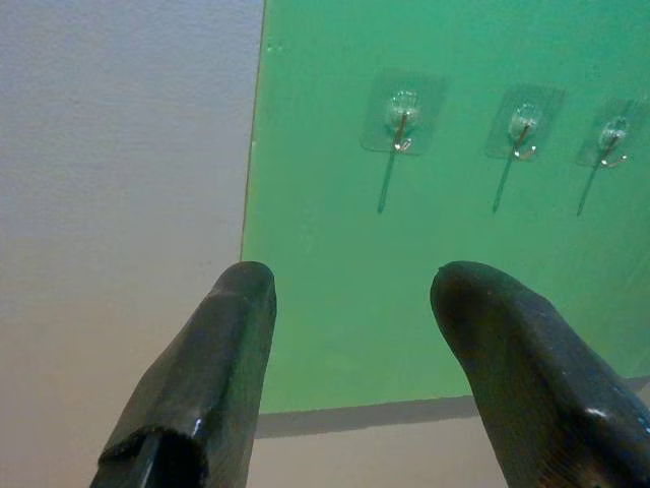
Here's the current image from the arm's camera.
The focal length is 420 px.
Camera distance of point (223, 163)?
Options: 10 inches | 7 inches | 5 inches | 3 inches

10 inches

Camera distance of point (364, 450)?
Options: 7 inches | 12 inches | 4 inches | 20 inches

20 inches

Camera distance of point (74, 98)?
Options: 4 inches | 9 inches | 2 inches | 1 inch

9 inches

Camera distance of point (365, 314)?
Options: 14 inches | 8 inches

14 inches

